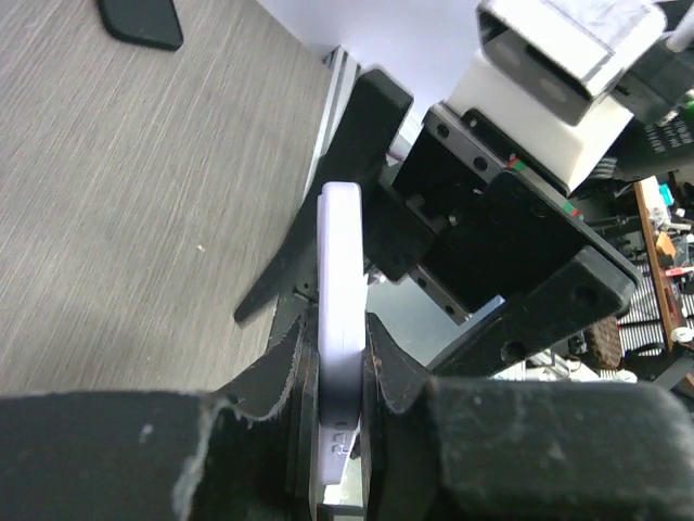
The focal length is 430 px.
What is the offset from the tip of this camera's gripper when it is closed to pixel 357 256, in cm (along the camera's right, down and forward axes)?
(0.6, -2.0, -2.8)

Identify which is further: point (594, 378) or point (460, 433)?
point (594, 378)

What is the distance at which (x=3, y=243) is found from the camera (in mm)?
295

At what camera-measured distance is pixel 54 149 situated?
1.090ft

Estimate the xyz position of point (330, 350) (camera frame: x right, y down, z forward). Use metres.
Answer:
(-0.004, 0.022, 0.106)

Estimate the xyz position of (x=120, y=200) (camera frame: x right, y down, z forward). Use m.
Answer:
(-0.193, -0.053, 0.359)

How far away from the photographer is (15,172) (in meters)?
0.31

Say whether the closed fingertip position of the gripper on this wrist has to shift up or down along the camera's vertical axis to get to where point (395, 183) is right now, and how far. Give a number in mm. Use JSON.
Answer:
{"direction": "up", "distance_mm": 55}

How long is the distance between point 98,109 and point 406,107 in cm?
32.5

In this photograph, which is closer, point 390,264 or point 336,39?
point 390,264

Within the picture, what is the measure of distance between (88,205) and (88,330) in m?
0.10

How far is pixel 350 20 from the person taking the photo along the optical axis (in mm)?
609

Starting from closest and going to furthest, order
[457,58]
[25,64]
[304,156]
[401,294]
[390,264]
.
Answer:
[390,264], [25,64], [304,156], [401,294], [457,58]

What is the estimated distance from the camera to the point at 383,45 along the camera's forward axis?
0.64 meters

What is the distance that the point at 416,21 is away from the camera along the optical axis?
23.71 inches

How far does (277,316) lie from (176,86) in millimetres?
255

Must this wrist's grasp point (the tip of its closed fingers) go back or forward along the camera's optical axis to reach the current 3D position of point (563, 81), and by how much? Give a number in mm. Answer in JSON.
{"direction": "back", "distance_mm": 24}

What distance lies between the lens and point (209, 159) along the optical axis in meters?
0.43

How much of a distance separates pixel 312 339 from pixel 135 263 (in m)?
0.30

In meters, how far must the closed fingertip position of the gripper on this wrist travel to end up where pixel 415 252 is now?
0.07

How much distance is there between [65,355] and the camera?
0.30m

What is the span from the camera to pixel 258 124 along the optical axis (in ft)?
1.62

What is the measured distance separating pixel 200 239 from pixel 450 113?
0.30 metres

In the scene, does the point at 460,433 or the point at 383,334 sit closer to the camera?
the point at 460,433

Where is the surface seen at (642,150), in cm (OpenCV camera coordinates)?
(12.5, -4.8, 17.9)

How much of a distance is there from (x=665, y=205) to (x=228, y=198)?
3.04 m

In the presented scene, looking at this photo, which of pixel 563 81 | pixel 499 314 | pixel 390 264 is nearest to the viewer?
pixel 563 81
